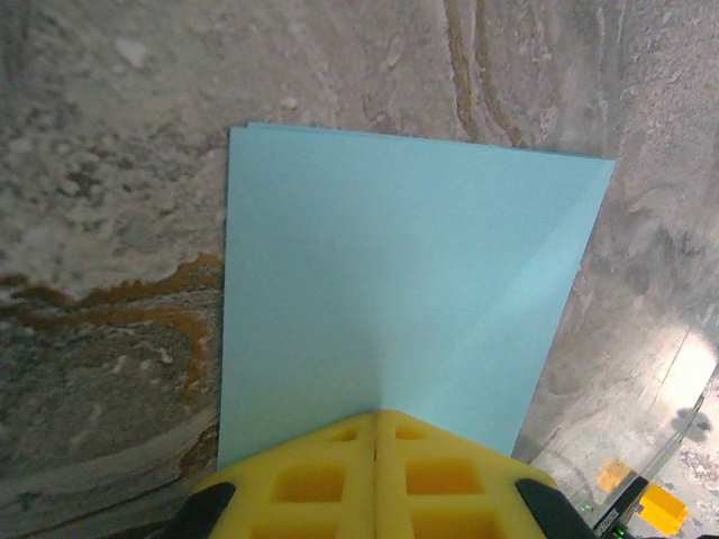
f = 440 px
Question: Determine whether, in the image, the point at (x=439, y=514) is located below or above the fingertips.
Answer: In the image, the point at (x=439, y=514) is below the fingertips.

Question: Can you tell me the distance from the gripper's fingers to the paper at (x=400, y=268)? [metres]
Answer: 0.039 metres in a straight line.

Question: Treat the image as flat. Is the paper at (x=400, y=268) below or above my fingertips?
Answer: In the image, the paper at (x=400, y=268) is above the fingertips.

